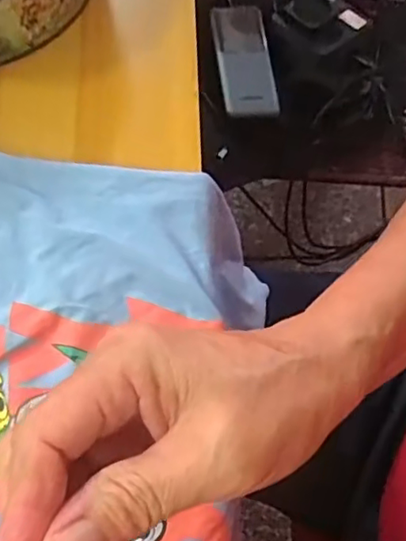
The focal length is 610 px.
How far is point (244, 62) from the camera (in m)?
0.588
